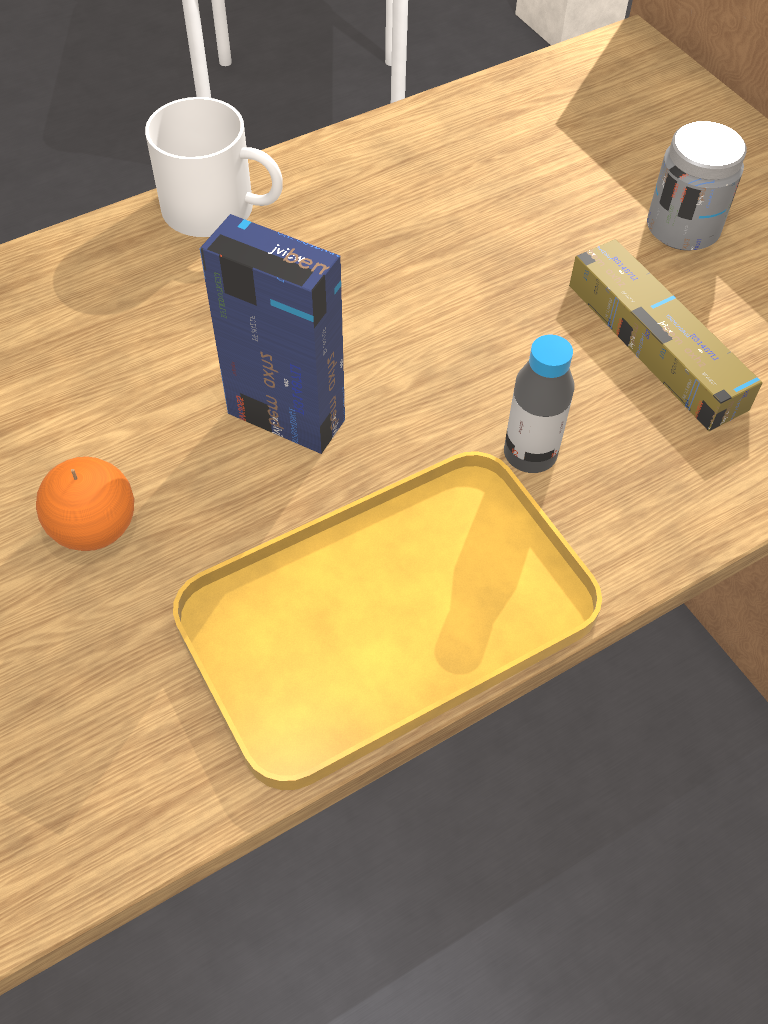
Does the box at (664, 335) or the spot at (123, 153) sit farther from the camera? Use a full sentence. Between the box at (664, 335) and the spot at (123, 153), the greater distance from the camera belongs to the spot at (123, 153).
What distance separates the jar at (696, 185) from the camera (centimetres)? Round it. Use a full sentence. The camera is separated from the jar at (696, 185) by 94 centimetres.
how far apart the box at (664, 335) and the jar at (696, 185)
In centimetres, please. Round it. Use a full sentence. The distance from the box at (664, 335) to the jar at (696, 185) is 15 centimetres.
Guess how far the tray at (382, 616) is from the lens. In centimetres, please. Round it. Use a full sentence. Looking through the camera, the tray at (382, 616) is about 78 centimetres away.
Depth of the spot at (435, 632) from the viewer (centimetres)? Round it. Use a full sentence. The distance from the camera to the spot at (435, 632) comes out to 78 centimetres.
I need to know: is the spot at (218, 303) over 100 centimetres from the camera? no
distance from camera to the spot at (696, 420) (centimetres)? Round it. Use a full sentence. The spot at (696, 420) lies at roughly 89 centimetres from the camera.
Guess how far the spot at (239, 167) is from the lens. In centimetres, please. Round it. Use a full sentence. From the look of it, the spot at (239, 167) is 97 centimetres from the camera.
